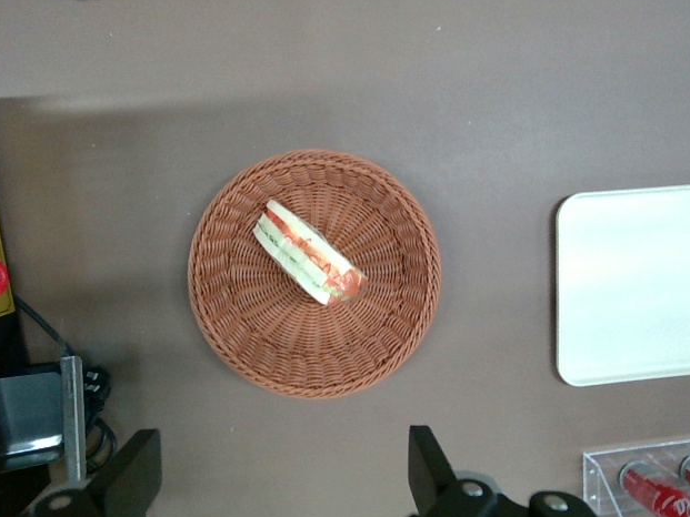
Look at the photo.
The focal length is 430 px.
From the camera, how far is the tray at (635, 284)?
about 58.4 cm
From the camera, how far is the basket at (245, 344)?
about 53.1 cm
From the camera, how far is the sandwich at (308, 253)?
about 45.1 cm
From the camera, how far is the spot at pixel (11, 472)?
about 51.2 cm
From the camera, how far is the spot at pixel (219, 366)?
about 56.2 cm
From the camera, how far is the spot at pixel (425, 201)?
about 55.6 cm
